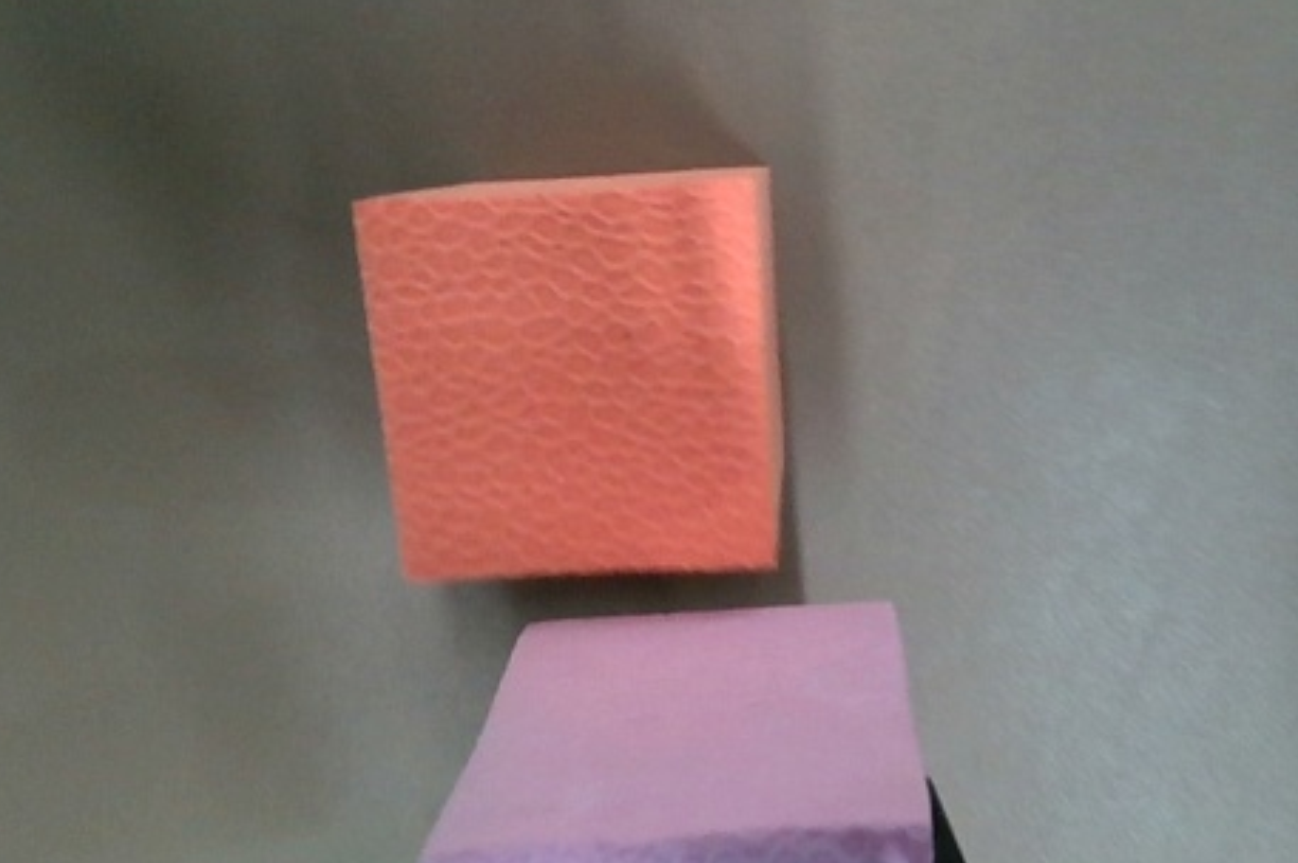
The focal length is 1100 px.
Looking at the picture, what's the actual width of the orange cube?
I'd put it at 6.0 cm.
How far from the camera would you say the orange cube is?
The depth is 16.2 cm.
